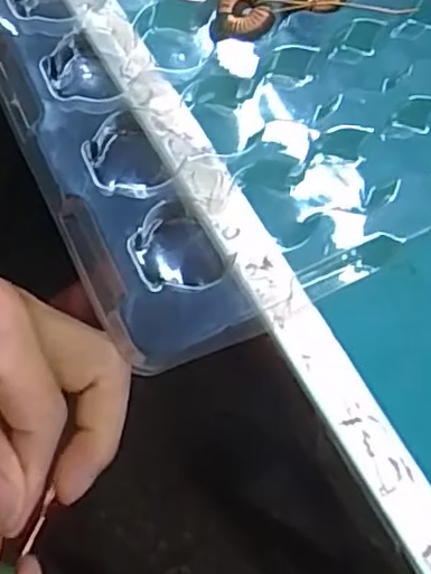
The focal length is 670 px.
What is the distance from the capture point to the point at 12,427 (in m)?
0.257

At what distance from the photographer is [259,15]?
0.249m

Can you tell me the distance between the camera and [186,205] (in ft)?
0.809

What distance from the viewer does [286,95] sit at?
0.265 metres

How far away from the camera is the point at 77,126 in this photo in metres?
0.244

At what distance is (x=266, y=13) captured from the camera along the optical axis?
248 millimetres

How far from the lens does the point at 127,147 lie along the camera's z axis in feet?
0.811

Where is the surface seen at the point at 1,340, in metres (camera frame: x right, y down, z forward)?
(-0.078, 0.019, 0.245)

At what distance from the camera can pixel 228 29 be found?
9.99 inches

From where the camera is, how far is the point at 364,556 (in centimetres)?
91.9

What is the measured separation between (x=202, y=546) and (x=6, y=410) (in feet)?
2.355

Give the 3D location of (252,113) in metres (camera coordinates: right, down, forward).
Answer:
(0.014, -0.069, 0.263)

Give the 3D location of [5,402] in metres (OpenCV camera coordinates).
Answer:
(-0.077, 0.041, 0.249)
